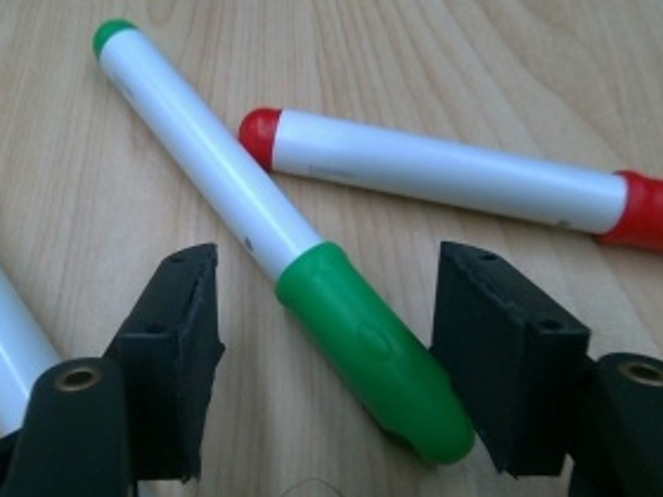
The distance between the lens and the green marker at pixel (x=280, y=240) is 10.5 cm.
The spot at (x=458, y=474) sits 10.4 cm from the camera.
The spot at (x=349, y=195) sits 13.1 cm from the camera.
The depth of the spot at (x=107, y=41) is 12.7 cm.
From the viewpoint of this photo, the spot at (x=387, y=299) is 11.9 cm away.
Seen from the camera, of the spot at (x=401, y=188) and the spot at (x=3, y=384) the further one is the spot at (x=401, y=188).
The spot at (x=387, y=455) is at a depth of 10.3 cm.
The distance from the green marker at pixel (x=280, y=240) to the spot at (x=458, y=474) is 5.8 cm.
